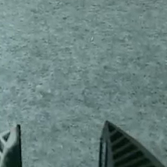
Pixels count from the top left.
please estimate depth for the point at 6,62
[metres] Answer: 0.321 metres
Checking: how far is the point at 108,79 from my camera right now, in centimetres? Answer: 30.6 centimetres
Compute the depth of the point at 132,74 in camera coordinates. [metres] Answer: 0.312 metres
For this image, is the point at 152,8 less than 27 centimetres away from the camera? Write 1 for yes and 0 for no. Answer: 0
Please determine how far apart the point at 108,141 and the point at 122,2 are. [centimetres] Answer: 30.5 centimetres
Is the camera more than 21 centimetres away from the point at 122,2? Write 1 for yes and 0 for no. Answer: 1
